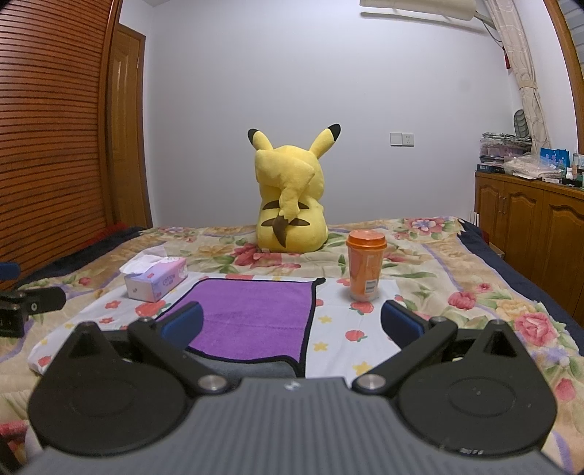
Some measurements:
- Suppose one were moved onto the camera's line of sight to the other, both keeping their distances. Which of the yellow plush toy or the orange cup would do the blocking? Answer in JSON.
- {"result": "the orange cup"}
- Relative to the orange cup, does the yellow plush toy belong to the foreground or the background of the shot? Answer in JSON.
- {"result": "the background"}
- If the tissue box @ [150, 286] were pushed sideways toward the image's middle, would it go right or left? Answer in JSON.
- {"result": "right"}
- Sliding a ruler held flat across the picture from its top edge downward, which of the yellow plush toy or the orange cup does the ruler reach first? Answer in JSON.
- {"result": "the yellow plush toy"}
